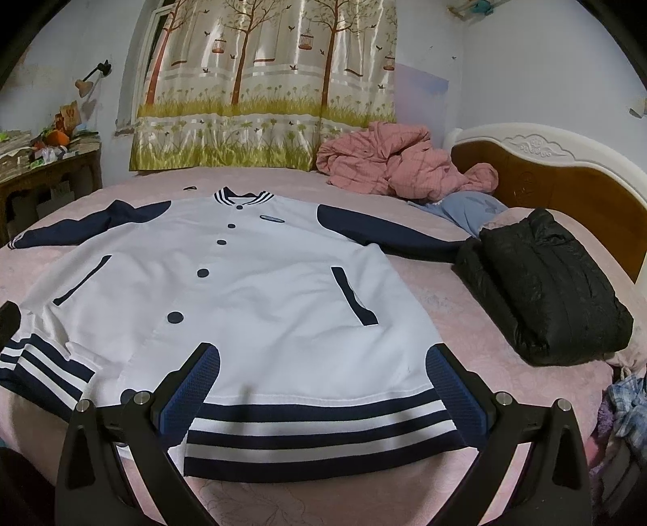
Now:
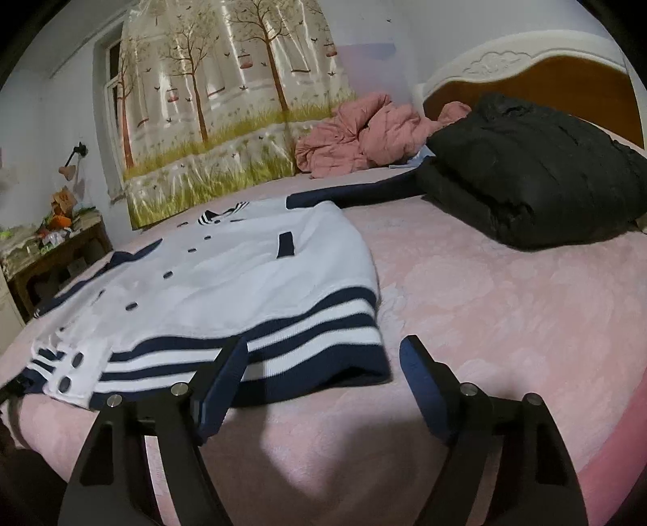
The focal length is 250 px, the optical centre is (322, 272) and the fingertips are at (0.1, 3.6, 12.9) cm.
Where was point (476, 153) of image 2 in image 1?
[525, 279]
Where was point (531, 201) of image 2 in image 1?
[550, 340]
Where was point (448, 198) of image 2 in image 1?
[485, 295]
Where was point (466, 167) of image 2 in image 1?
[513, 284]
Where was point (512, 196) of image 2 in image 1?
[541, 333]
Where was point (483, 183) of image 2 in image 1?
[523, 307]
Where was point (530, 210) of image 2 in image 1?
[548, 348]
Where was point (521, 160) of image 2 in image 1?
[552, 307]
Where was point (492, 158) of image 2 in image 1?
[537, 293]
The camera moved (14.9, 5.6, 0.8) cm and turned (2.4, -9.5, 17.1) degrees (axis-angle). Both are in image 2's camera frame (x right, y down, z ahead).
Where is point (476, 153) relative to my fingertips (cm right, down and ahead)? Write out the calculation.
Same point in image 1: (525, 279)
Lens distortion: too large to triangulate
Depth by eye ≈ 20.3 cm
Right of the camera ≈ 16.0 cm
Down from the camera ≈ -12.4 cm
From the fingertips = (right, down, depth) - fingertips = (16.0, -12.4, 20.3) - (0.1, 3.6, 12.9) = (15.9, -16.0, 7.4) cm
Between the fingers? no
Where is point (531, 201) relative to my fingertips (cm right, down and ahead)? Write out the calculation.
Same point in image 1: (550, 340)
Lens distortion: too large to triangulate
Depth by eye ≈ 13.7 cm
Right of the camera ≈ 16.2 cm
Down from the camera ≈ -5.5 cm
From the fingertips = (right, down, depth) - fingertips = (16.2, -5.5, 13.7) - (0.1, 3.6, 12.9) = (16.1, -9.1, 0.8) cm
Between the fingers? no
